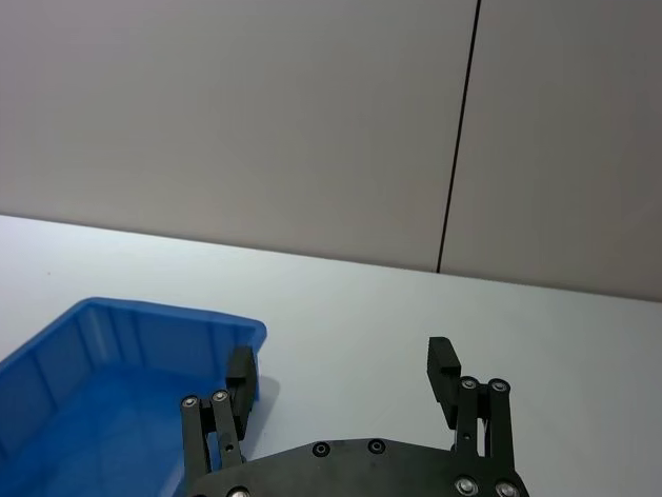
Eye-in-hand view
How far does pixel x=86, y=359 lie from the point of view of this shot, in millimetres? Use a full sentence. Pixel x=86, y=359 lies at roughly 375mm from the camera.
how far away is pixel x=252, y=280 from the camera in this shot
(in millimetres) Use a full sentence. By my estimate, pixel x=252, y=280 is 537mm from the camera.
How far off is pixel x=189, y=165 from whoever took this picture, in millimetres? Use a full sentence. Pixel x=189, y=165 sits 577mm from the camera.
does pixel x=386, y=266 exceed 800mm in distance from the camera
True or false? False.
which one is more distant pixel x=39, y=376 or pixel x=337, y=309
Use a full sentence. In terms of distance to the camera, between pixel x=39, y=376 and pixel x=337, y=309 the larger belongs to pixel x=337, y=309.
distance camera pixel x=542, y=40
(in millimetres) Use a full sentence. Seen from the camera, pixel x=542, y=40 lies at a depth of 423mm.
